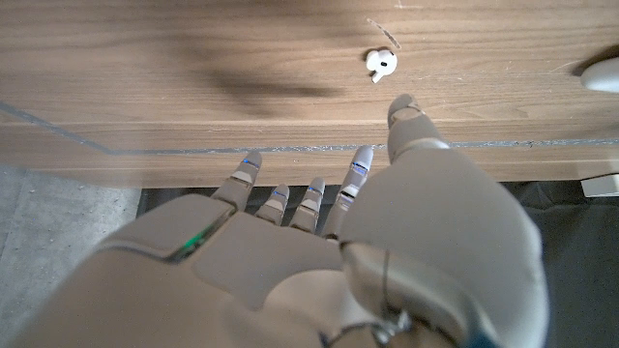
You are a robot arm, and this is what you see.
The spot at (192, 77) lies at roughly 18.3 cm from the camera.
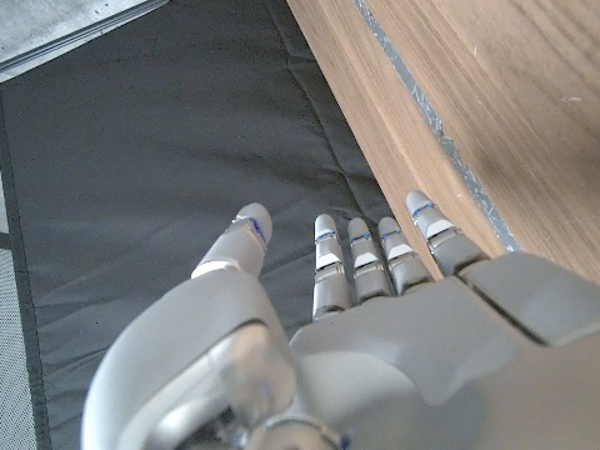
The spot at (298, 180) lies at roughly 56.1 cm from the camera.
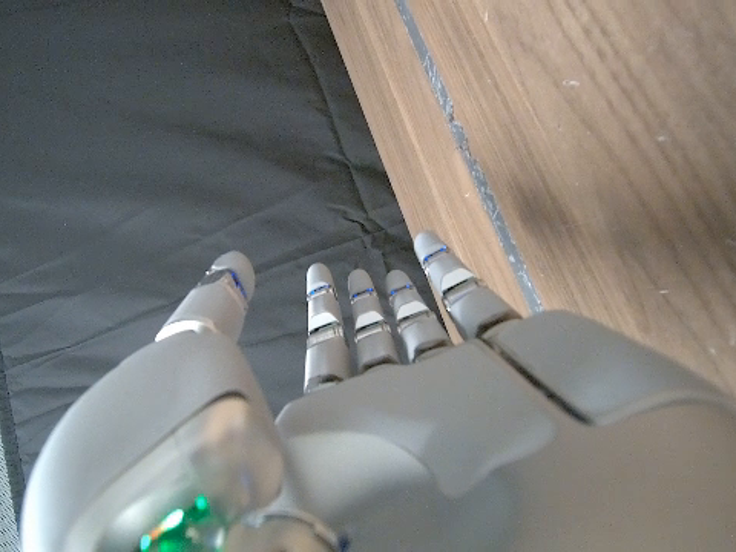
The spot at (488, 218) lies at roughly 25.7 cm from the camera.
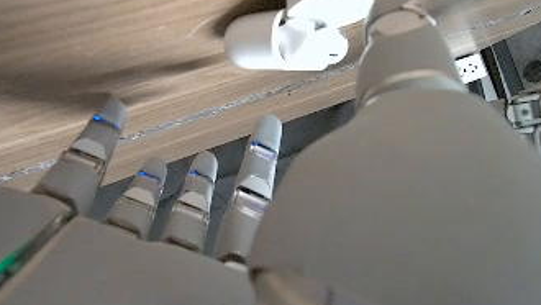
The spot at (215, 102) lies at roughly 29.0 cm from the camera.
